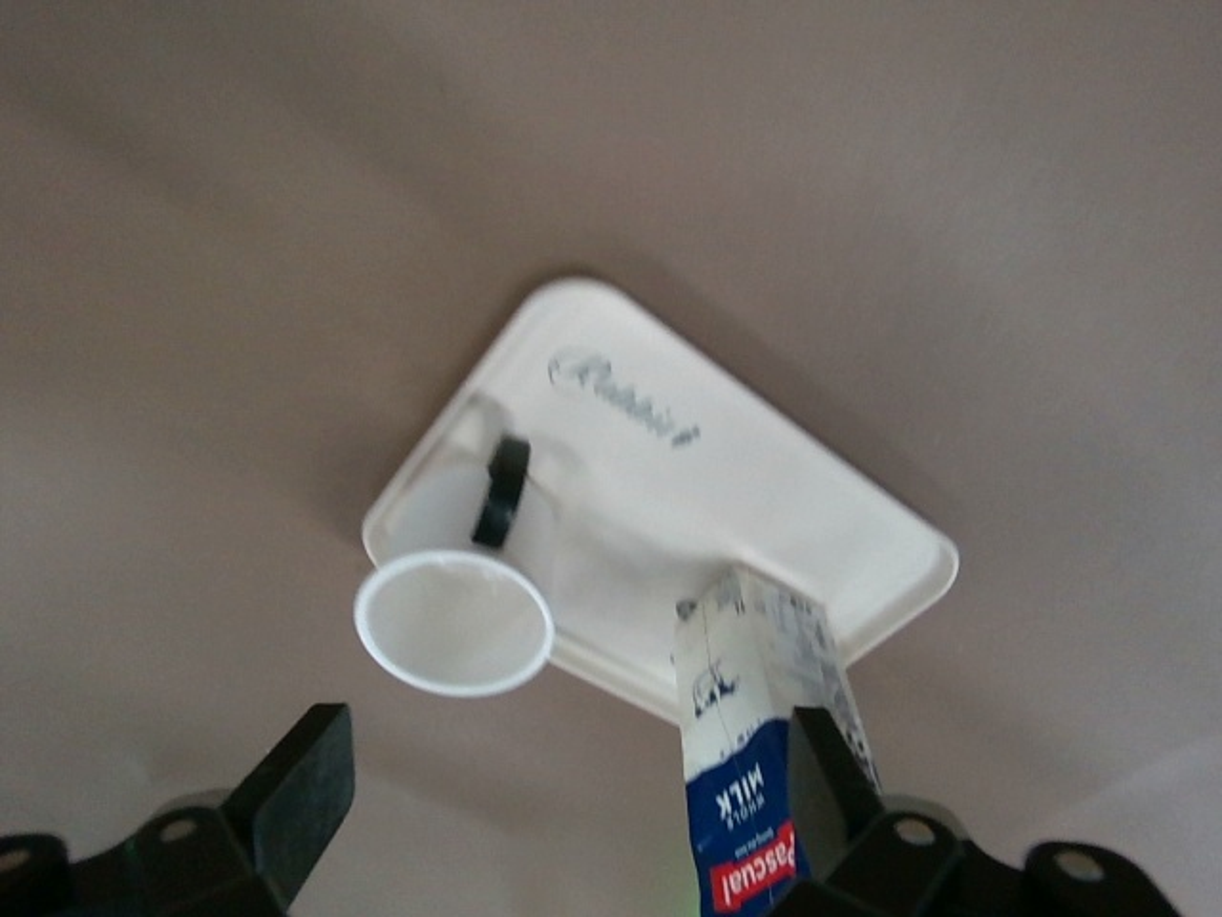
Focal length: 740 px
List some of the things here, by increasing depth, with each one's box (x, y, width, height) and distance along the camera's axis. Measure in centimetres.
milk carton: [674, 567, 202, 350]; 39.4 cm
white mug: [355, 437, 201, 260]; 39.5 cm
white plastic tray: [363, 279, 596, 443]; 41.0 cm

